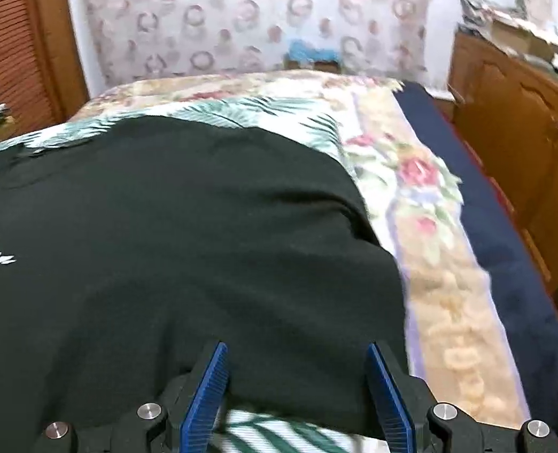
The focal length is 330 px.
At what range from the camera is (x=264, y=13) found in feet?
5.321

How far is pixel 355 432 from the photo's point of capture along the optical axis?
9.7 cm

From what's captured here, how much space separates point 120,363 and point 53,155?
0.767 feet

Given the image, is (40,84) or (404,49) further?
(404,49)

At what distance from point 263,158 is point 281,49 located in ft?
6.008

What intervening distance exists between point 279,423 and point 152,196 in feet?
0.463

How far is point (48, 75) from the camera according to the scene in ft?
3.164

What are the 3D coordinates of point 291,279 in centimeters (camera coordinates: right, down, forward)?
(0.5, 2.2, 13.8)

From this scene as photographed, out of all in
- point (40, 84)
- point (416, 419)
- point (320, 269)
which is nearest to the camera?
point (416, 419)

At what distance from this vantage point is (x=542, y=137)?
1014mm

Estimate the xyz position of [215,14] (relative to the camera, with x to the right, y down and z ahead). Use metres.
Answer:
(-0.379, -1.221, 1.630)

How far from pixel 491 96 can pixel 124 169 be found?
5.784ft

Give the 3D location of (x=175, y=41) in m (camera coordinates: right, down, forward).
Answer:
(-0.633, -1.123, 1.745)

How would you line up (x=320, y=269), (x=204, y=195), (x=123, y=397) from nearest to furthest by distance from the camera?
(x=123, y=397), (x=320, y=269), (x=204, y=195)

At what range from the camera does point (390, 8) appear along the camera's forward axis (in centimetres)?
151.2

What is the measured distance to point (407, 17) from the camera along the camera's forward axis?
5.005ft

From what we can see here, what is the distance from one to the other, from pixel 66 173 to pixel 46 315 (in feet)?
0.455

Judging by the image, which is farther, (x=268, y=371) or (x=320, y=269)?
(x=320, y=269)

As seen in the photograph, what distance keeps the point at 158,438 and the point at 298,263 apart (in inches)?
3.70

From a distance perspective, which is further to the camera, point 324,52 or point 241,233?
point 324,52

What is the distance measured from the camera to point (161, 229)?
16.5cm

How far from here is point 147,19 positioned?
163.2 cm

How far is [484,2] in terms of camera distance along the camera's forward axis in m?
1.293
